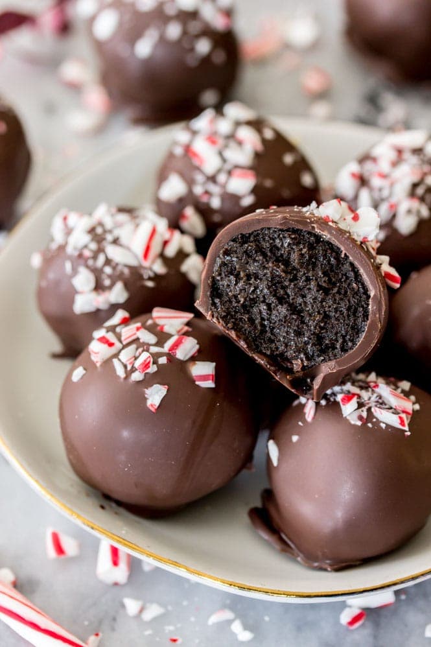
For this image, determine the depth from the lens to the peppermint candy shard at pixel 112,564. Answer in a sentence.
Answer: Seen from the camera, the peppermint candy shard at pixel 112,564 lies at a depth of 8.5 inches.
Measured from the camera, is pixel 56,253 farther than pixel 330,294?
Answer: yes
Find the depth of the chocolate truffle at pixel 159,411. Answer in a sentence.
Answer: The chocolate truffle at pixel 159,411 has a depth from the camera of 7.8 inches.
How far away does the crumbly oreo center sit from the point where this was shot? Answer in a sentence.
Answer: The distance between the lens and the crumbly oreo center is 7.6 inches.
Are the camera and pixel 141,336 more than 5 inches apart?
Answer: yes
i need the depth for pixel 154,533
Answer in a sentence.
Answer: Pixel 154,533 is at a depth of 8.1 inches.
